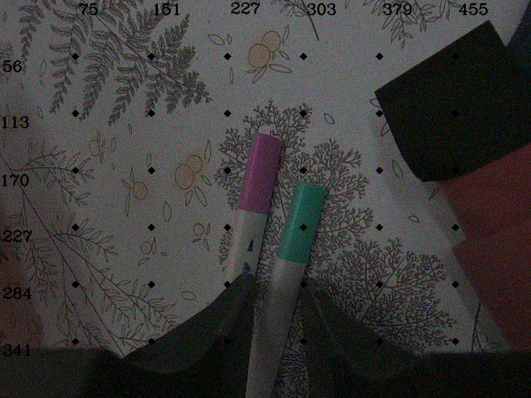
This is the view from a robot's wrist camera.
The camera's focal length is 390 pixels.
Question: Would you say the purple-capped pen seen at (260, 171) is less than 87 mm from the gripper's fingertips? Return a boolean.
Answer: true

